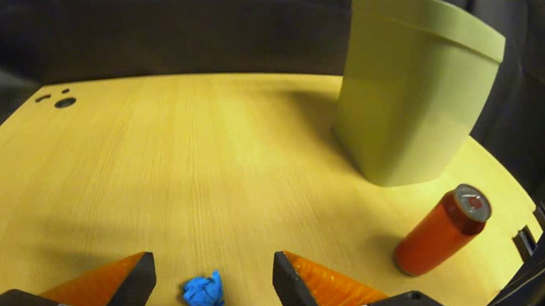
As for the point at (52, 305) and the point at (265, 104), the farther away is the point at (265, 104).
As for the point at (81, 67) and the point at (192, 168), the farther away is the point at (81, 67).
As for the point at (60, 172) and the point at (303, 62), the farther away is the point at (303, 62).
The actual distance between the point at (192, 168) and the point at (18, 23) is close to 59.0 centimetres.
The distance from the camera to the point at (18, 23) comes out to 29.2 centimetres.
